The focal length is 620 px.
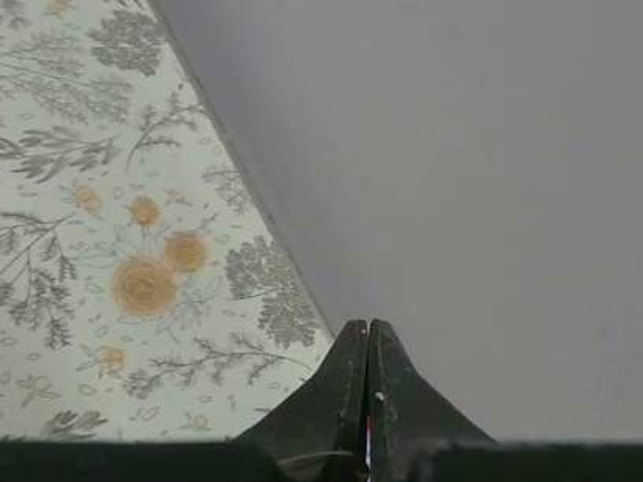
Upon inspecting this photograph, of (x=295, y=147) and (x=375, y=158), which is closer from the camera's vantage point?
(x=375, y=158)

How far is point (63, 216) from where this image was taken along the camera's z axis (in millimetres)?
397

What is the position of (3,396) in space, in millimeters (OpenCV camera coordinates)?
(-168, 82, 337)

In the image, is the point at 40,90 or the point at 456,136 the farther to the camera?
the point at 40,90

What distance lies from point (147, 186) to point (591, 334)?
0.309m

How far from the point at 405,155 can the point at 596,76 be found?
13.6cm

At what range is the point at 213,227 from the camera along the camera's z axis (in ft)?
1.493

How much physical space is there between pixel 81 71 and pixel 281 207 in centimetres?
17.3

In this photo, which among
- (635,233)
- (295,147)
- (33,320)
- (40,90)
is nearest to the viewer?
(635,233)

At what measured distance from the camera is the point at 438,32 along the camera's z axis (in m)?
0.376

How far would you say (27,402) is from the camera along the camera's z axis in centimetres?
34.2

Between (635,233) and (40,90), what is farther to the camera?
(40,90)

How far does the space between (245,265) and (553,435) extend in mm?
245

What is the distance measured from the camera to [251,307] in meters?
0.444

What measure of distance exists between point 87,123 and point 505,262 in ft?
0.966

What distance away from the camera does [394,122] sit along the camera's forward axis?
0.417 m

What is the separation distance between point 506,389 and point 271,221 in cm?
21.8

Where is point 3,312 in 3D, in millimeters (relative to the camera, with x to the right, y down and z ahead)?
(-176, 40, 355)

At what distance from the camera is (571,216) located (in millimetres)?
349

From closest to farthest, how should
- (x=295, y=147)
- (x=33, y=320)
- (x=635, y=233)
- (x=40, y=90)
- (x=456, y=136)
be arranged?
(x=635, y=233) < (x=33, y=320) < (x=456, y=136) < (x=40, y=90) < (x=295, y=147)

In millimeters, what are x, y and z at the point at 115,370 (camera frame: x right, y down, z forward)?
(-121, 77, 374)

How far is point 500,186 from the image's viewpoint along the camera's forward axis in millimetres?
375

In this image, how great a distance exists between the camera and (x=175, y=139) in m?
0.469
